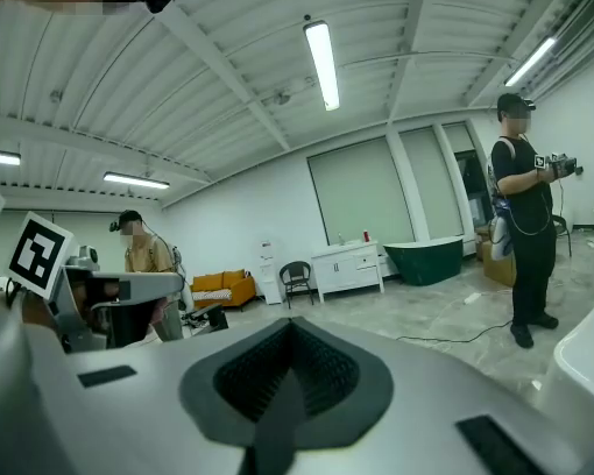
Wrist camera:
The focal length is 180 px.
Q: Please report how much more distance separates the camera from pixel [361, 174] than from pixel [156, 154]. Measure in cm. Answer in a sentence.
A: Pixel [361, 174] is 84cm farther back.
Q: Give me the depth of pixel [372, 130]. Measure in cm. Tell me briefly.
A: About 288cm.
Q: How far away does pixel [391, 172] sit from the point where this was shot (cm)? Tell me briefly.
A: Somewhere near 293cm.
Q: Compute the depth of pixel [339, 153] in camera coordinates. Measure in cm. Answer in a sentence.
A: I'd estimate 314cm.
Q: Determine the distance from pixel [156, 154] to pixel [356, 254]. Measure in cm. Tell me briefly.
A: approx 357cm
